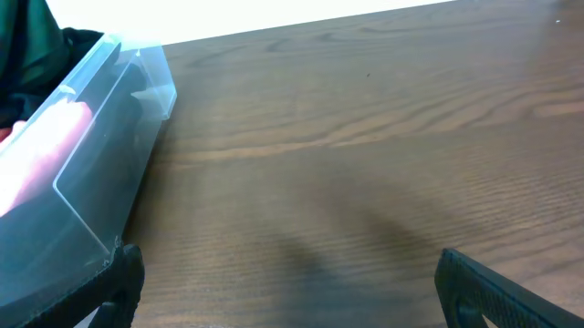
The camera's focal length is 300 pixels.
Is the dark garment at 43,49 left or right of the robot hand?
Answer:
left
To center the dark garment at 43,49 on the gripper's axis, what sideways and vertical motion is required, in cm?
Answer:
22 centimetres to the left; 5 centimetres up
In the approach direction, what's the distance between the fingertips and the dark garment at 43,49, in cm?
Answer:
21 centimetres
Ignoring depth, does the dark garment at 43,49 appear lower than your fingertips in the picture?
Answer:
no
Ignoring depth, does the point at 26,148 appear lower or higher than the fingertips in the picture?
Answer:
higher
